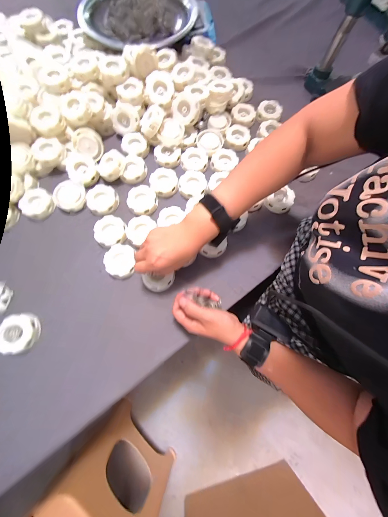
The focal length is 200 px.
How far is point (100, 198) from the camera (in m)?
0.419
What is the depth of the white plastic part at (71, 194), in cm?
42.7
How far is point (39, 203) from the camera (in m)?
0.408
